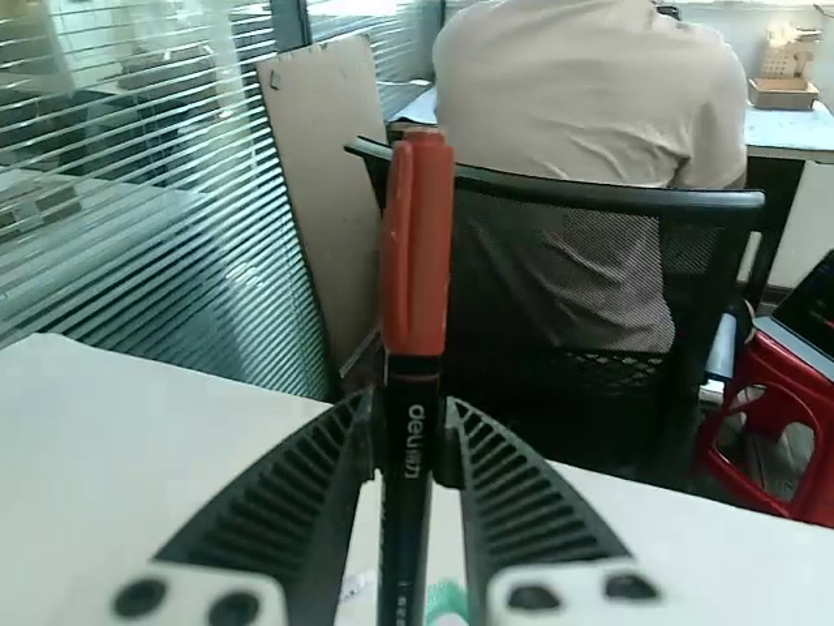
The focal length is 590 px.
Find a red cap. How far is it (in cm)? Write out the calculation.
Location: (415, 244)
Endpoints: (409, 353), (421, 131)
Size in pixels = sqrt((421 - 409)^2 + (353 - 131)^2) = 222 px
Actual size ≈ 4.7 cm
Distance from the camera = focal length * actual size / size in pixels = 590 * 4.7 / 222 = 12.5 cm
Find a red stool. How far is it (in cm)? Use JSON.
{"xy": [798, 394], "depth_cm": 113.1}
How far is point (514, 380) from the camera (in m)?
0.898
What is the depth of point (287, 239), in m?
1.366
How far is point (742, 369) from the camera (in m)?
1.219
